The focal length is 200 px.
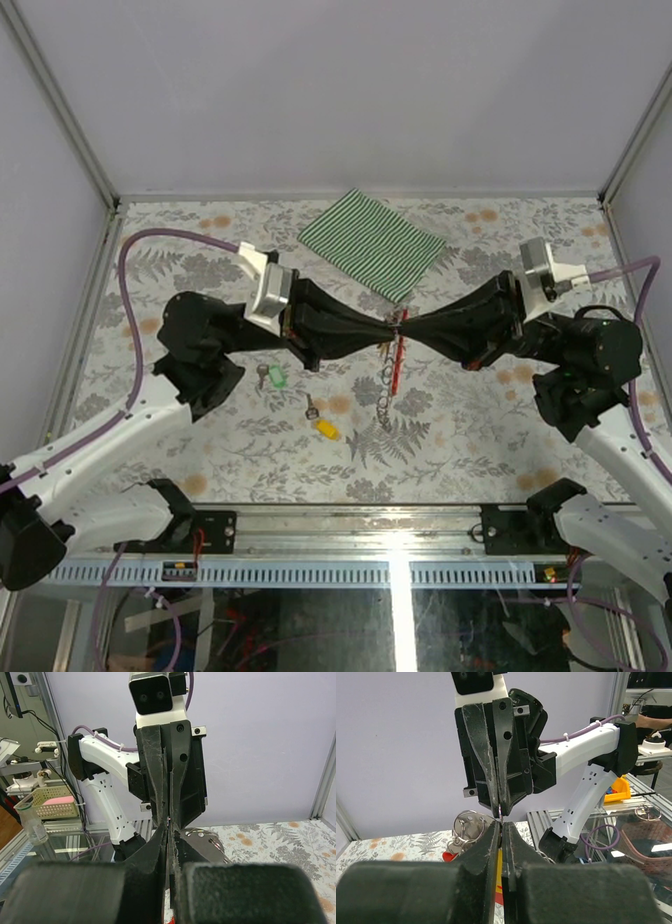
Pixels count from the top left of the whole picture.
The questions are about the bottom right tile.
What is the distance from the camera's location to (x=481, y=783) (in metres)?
0.214

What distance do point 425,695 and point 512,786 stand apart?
1.841 ft

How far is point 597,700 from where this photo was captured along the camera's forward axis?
0.652 meters

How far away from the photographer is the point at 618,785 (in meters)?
0.901

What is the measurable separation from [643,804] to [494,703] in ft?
2.859

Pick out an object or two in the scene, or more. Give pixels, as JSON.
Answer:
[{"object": "yellow strip", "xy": [499, 867]}]

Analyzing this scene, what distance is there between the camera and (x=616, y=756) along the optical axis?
434mm

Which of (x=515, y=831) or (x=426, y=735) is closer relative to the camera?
(x=515, y=831)

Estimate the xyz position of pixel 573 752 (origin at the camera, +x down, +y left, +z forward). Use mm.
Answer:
(-86, -123, 368)

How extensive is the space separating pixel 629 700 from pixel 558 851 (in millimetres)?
732

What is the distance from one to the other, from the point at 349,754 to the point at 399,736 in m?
0.191

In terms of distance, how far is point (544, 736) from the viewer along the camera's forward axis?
0.699 metres

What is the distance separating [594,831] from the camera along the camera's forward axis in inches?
28.53

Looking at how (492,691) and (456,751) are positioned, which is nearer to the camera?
(492,691)

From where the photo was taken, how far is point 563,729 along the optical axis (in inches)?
27.24

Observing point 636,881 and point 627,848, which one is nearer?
point 636,881

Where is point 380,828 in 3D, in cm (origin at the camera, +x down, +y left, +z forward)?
(11.5, 52.0, 84.6)

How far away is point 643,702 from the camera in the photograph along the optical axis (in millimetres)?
820
